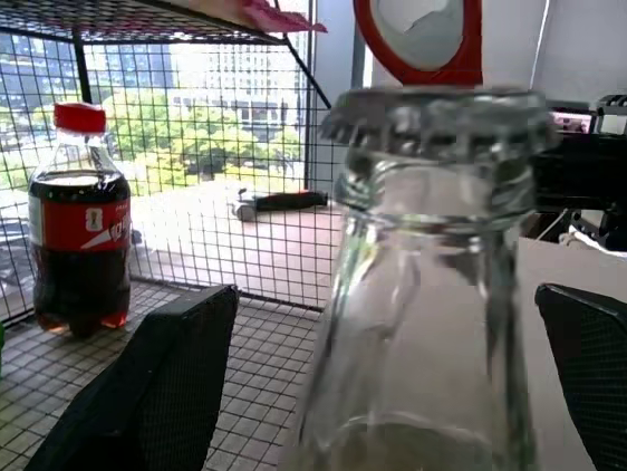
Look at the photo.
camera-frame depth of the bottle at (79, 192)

Roughly 27.3 cm

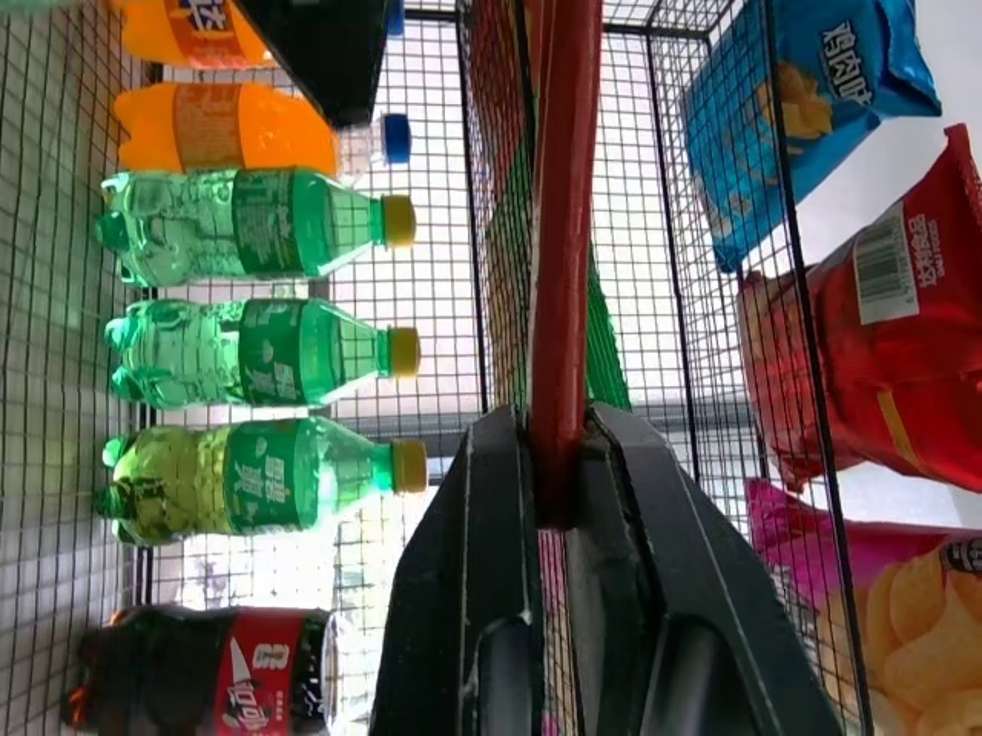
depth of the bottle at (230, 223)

Roughly 30.8 cm

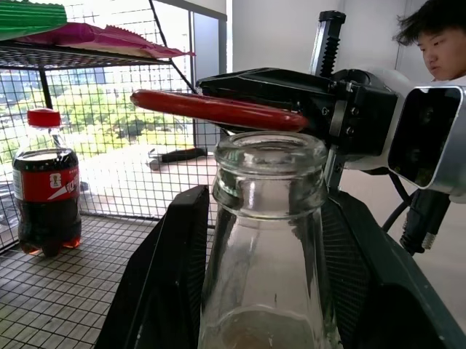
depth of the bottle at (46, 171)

Roughly 28.2 cm

